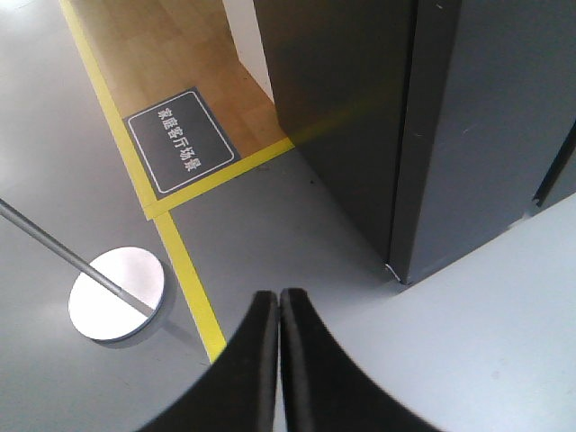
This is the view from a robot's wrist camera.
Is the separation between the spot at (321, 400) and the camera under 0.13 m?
yes
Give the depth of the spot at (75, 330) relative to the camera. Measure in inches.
49.0 in or so.
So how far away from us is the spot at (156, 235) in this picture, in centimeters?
Estimated at 137.3 cm.
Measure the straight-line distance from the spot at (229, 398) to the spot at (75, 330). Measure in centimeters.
Looks like 133.1 cm.
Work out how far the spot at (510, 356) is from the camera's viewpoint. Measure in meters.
It's roughly 1.014 m from the lens.
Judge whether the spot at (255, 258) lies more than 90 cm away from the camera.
yes
